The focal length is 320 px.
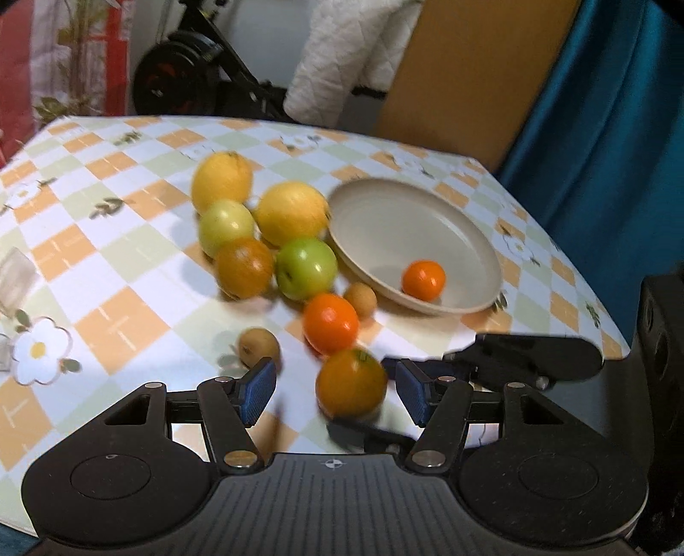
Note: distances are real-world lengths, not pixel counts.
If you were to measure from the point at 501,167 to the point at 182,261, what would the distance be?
2.391ft

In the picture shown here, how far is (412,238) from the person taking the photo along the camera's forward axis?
33.0cm

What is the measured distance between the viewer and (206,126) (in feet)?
1.330

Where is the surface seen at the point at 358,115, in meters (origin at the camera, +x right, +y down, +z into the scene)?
(0.082, -0.620, 1.018)

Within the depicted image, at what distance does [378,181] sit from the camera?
35.1 centimetres

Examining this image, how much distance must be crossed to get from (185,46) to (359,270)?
1194 millimetres

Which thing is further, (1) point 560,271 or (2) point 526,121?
(2) point 526,121

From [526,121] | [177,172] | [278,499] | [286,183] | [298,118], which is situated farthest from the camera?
[298,118]

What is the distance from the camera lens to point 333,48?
64.6 centimetres

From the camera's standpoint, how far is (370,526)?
0.138ft

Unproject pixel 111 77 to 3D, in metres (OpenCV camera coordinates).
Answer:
(-0.712, -0.677, 0.654)

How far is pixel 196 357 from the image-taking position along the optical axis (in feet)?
0.618

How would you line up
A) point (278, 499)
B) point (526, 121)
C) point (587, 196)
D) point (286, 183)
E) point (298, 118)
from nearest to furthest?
1. point (278, 499)
2. point (286, 183)
3. point (587, 196)
4. point (526, 121)
5. point (298, 118)

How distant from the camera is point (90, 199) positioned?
248 mm

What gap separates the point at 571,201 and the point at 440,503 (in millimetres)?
714

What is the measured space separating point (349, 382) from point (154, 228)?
0.702 ft

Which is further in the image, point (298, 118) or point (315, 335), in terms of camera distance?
point (298, 118)

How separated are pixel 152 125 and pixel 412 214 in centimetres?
39.9

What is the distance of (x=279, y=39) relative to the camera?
1.016 meters

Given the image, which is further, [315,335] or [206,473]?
[315,335]

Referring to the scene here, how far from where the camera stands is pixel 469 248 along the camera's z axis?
1.121 ft

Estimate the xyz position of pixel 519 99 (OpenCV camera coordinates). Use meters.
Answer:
(0.410, -0.422, 0.530)

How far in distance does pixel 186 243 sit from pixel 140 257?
0.042 meters
